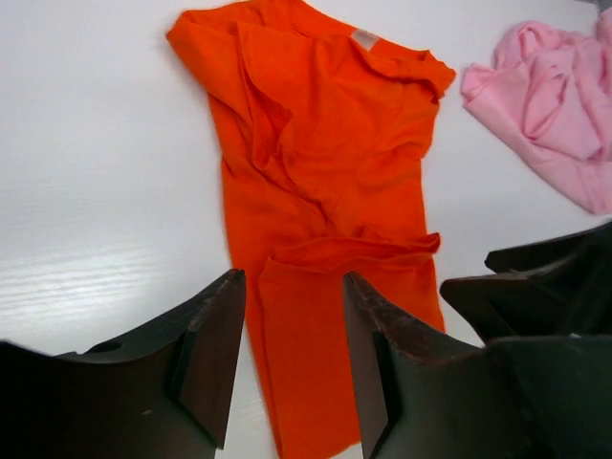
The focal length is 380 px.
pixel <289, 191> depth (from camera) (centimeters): 32.6
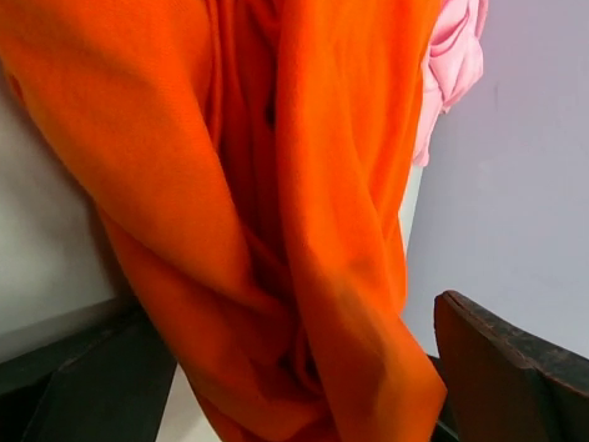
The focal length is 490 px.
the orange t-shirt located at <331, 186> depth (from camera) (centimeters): 11.6
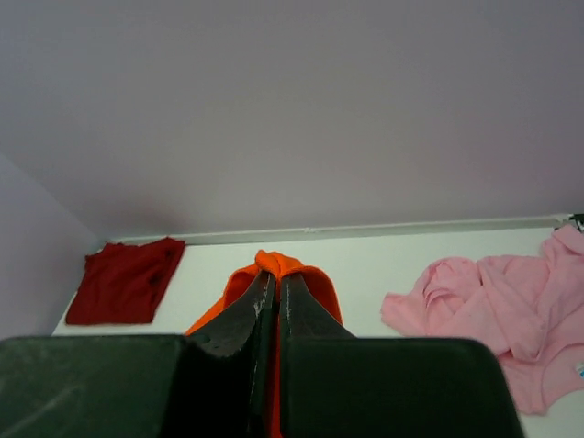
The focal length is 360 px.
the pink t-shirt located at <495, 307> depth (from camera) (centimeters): 59.0
